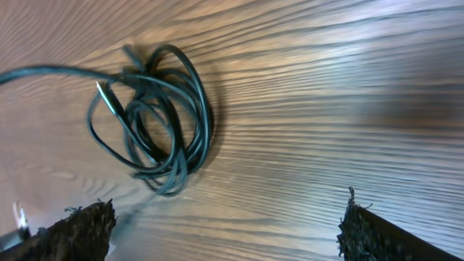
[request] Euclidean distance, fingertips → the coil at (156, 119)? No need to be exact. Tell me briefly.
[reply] From the end effector fingertips to the coil at (156, 119) it is 6 in.
